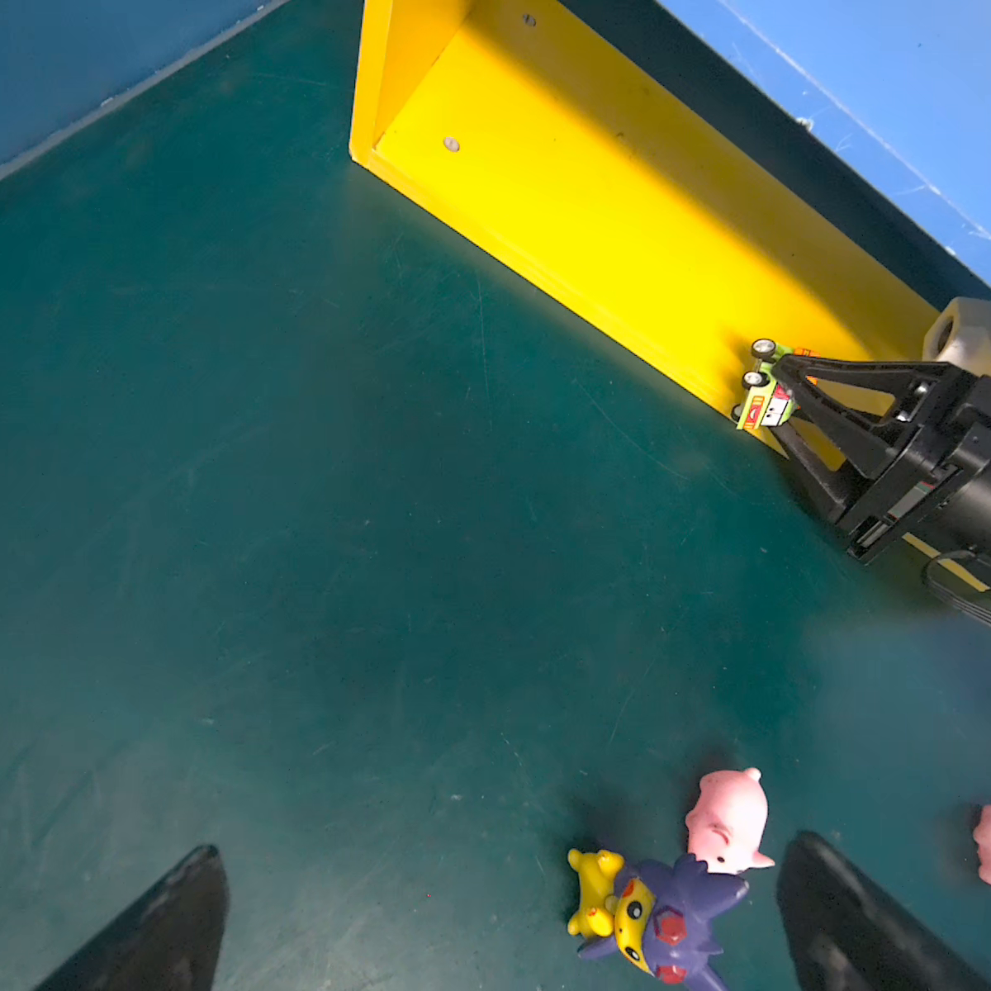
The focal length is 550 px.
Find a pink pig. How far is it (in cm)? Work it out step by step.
Location: (727, 817)
Opposite edges: (687, 826), (767, 818)
Span in pixels = √((767 - 687)² + (826 - 818)²) = 80 px
Actual span ≈ 3.5 cm
Depth = focal length · actual span / span in pixels = 550 · 3.5 / 80 = 24.1 cm
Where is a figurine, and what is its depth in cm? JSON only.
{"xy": [595, 869], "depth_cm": 22.5}
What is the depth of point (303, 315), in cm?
25.8
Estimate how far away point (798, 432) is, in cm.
31.4
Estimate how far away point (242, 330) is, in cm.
24.6
